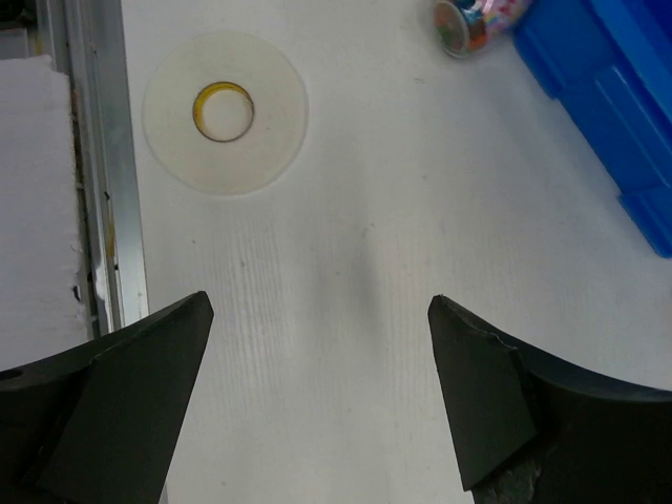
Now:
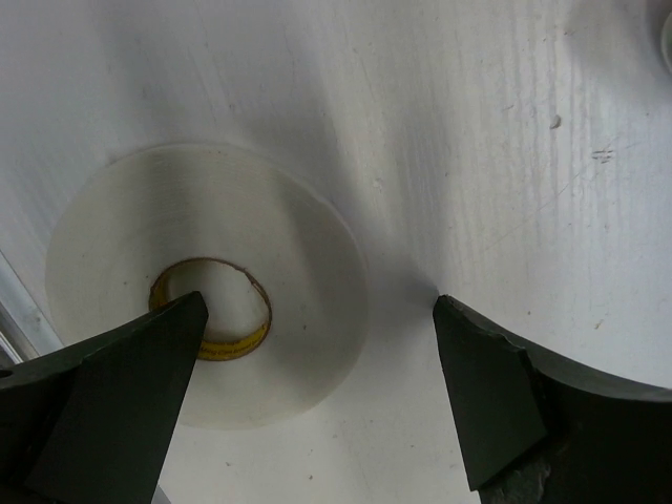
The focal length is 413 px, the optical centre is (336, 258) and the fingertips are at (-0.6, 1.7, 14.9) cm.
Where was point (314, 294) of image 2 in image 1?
[277, 110]
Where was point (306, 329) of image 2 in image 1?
[268, 130]
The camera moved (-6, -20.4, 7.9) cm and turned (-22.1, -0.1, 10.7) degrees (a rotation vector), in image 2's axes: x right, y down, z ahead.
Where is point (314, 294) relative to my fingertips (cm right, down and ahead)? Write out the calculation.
In image 1: (277, 110)
Lens distortion: small
With the camera's turn undone = (277, 110) rotated by (22.1, 0.1, -10.7) degrees = (212, -91)
Disparity in y = -91 − 294 = -385 px
Pixels from centre = -91 − 258 = -349 px
Depth = (focal length × move down − pixels from centre × move ahead) / disparity = (413 × (-20.4) − (-349) × 7.9) / (-385) = (-8425.2 − (-2757.1)) / (-385) = -5668.1 / (-385) = 14.7 cm
Right of the camera = (x − centre x) × depth / focal length = (314 − 336) × 14.7 / 413 = -0.8 cm
Down from the camera = (y − centre y) × depth / focal length = (294 − 258) × 14.7 / 413 = 1.3 cm
From the fingertips = (right, down, depth) − fingertips = (-0.8, 1.3, 14.7) − (-0.6, 1.7, 14.9) = (-0.2, -0.4, -0.2) cm
Between the fingers? yes
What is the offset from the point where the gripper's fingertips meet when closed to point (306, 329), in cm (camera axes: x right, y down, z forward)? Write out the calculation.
In image 1: (268, 130)
Lens distortion: small
With the camera's turn undone = (268, 130) rotated by (22.1, 0.1, -10.7) degrees = (209, -59)
Disparity in y = -59 − 329 = -388 px
Pixels from centre = -59 − 258 = -317 px
Depth = (focal length × move down − pixels from centre × move ahead) / disparity = (413 × (-20.4) − (-317) × 7.9) / (-388) = (-8425.2 − (-2504.3)) / (-388) = -5920.9 / (-388) = 15.3 cm
Right of the camera = (x − centre x) × depth / focal length = (306 − 336) × 15.3 / 413 = -1.1 cm
Down from the camera = (y − centre y) × depth / focal length = (329 − 258) × 15.3 / 413 = 2.6 cm
From the fingertips = (right, down, depth) − fingertips = (-1.1, 2.6, 15.3) − (-0.6, 1.7, 14.9) = (-0.5, 0.9, 0.4) cm
Between the fingers? yes
